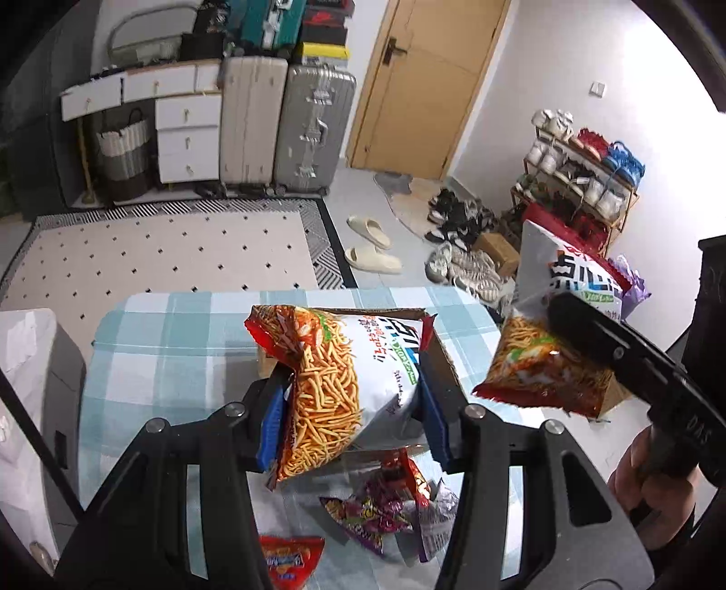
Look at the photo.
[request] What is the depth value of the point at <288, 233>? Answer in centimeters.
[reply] Approximately 161.2 cm.
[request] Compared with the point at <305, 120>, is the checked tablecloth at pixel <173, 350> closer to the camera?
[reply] Yes
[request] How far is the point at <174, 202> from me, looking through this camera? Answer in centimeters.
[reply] Maybe 157.2 cm.
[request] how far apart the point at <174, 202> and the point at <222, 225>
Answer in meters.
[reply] I'd say 0.489 m.
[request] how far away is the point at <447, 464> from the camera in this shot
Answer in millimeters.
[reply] 66 mm from the camera.
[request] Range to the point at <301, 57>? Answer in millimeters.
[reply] 1257 mm from the camera.
